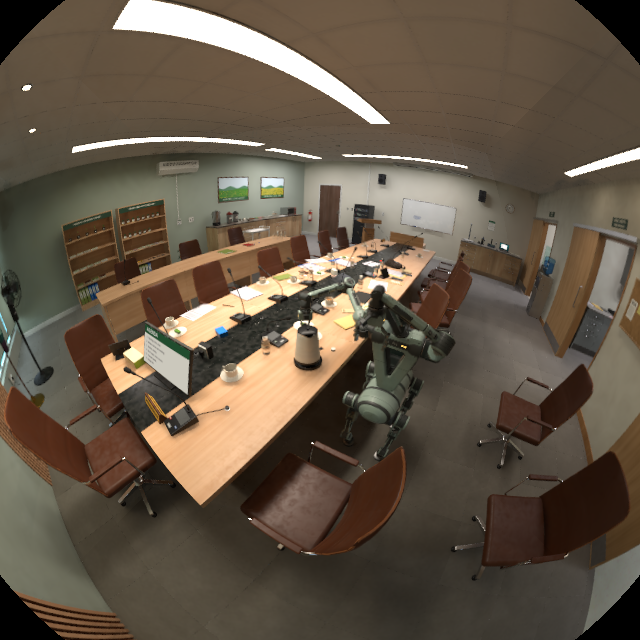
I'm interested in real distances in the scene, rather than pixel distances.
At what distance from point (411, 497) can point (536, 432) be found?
3.664 ft

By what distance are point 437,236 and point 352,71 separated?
6.678 meters

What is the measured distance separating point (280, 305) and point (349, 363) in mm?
1046

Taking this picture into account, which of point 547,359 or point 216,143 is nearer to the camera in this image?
point 547,359

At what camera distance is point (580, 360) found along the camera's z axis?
2631 mm

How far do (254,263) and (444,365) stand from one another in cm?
351.2

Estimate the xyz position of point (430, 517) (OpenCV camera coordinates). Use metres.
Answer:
(0.765, 1.367, 1.199)

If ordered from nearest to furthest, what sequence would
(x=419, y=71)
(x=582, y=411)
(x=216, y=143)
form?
1. (x=419, y=71)
2. (x=582, y=411)
3. (x=216, y=143)

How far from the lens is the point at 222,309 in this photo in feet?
6.946

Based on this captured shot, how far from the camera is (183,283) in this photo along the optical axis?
316.6 cm

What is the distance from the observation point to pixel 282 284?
2.675 metres

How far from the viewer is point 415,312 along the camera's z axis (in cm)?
252.5

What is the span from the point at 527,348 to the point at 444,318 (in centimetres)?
201.1

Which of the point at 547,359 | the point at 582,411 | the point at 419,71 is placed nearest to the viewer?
the point at 419,71

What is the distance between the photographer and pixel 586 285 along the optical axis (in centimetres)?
211.3

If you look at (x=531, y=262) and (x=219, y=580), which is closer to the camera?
(x=219, y=580)

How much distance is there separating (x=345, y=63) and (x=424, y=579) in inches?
148.88

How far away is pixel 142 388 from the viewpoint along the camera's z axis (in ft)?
3.928

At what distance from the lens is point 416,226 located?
7.287m

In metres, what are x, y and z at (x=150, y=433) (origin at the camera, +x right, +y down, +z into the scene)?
(-0.854, 0.572, 0.947)

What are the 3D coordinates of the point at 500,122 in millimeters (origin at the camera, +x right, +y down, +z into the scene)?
(2094, -2291, 1641)

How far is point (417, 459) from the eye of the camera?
1646mm

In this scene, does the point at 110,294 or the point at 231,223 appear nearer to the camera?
the point at 110,294
